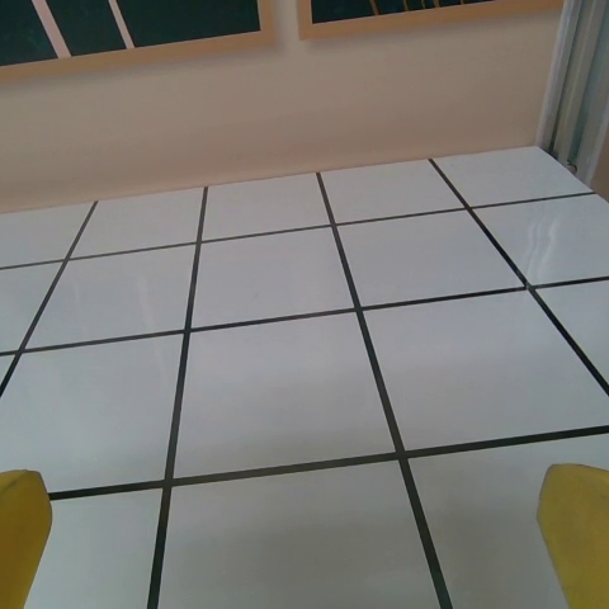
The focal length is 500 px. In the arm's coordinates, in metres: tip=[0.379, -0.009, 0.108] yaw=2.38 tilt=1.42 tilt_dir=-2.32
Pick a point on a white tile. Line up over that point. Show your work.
White tile: pixel (317, 539)
Going straight down, the gripper lands: below the image
Gap right in the image ≈ 0.000 m
Gap up in the image ≈ 0.047 m
Image right, in the arm's axes = (cos(yaw), sin(yaw)) = (cos(2.38), sin(2.38)) = (-0.724, 0.690)
Image up, in the arm's axes = (-sin(yaw), cos(yaw)) = (-0.690, -0.724)
Move = gap right * image right + gap up * image up = 0.000 * (-0.724, 0.690) + 0.047 * (-0.690, -0.724) = (-0.032, -0.034) m
Goal = tip + move = (0.379, -0.009) + (-0.032, -0.034) = (0.347, -0.043) m
Distance to move = sqrt((-0.032)^2 + (-0.034)^2) = 0.047 m
Lined up before the move (within 0.02 m)? 0.047 >= 0.02, so no
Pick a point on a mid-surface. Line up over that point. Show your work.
Mid-surface: pixel (301, 390)
Going straight down, the gripper lands: below the image
Gap right in the image ≈ -0.003 m
Gap up in the image ≈ 0.122 m
Image right, in the arm's axes = (cos(yaw), sin(yaw)) = (cos(2.38), sin(2.38)) = (-0.724, 0.690)
Image up, in the arm's axes = (-sin(yaw), cos(yaw)) = (-0.690, -0.724)
Move = gap right * image right + gap up * image up = -0.003 * (-0.724, 0.690) + 0.122 * (-0.690, -0.724) = (-0.082, -0.090) m
Goal = tip + move = (0.379, -0.009) + (-0.082, -0.090) = (0.297, -0.099) m
Distance to move = sqrt((-0.082)^2 + (-0.090)^2) = 0.122 m
Lined up before the move (within 0.02 m)? 0.122 >= 0.02, so no
